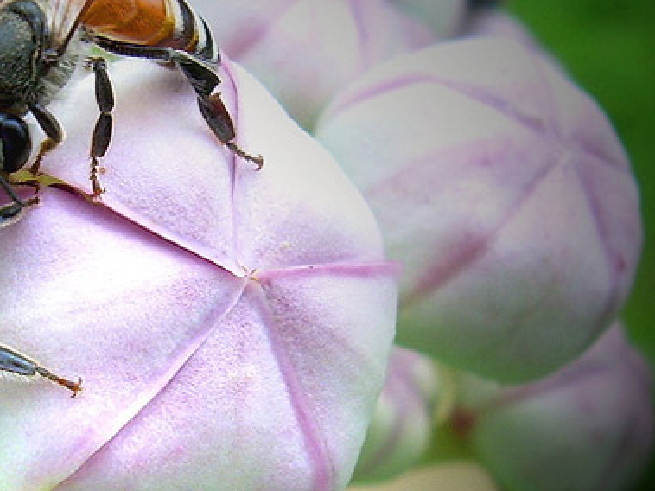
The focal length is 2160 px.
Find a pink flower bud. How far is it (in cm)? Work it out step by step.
Pixel: (493, 204)
Edge pixels: (413, 56), (572, 357)
Span in pixels = sqrt((572 - 413)**2 + (357 - 56)**2) = 340 px
Real span ~ 1.0 cm
Depth = focal length * real span / span in pixels = 2160 * 1.0 / 340 = 6.4 cm
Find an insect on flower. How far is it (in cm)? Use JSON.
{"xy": [87, 26], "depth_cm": 5.6}
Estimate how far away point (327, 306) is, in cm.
5.6
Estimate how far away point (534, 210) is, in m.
0.064
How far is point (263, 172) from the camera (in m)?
0.056
